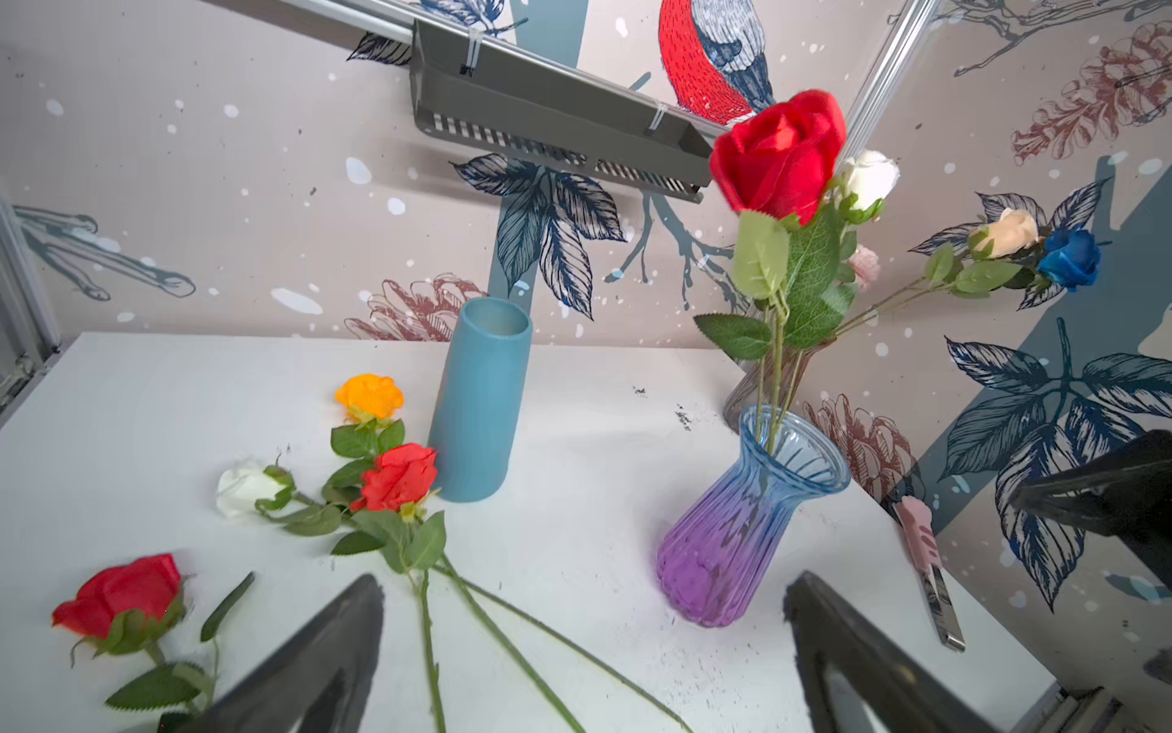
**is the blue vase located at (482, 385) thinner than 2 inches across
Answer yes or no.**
no

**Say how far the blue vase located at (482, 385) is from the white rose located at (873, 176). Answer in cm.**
Approximately 40.8 centimetres.

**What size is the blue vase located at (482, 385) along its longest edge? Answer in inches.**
My estimate is 8.6 inches.

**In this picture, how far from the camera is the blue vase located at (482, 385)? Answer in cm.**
Approximately 39.9 centimetres.

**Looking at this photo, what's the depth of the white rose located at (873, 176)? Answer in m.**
Somewhere near 0.380 metres.

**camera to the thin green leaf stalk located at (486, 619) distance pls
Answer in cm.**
Depth: 38.7 centimetres.

